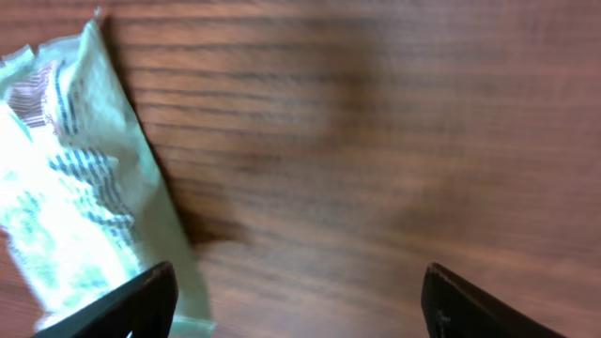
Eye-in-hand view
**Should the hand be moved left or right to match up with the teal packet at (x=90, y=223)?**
left

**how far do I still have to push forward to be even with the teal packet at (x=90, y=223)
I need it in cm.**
2.1

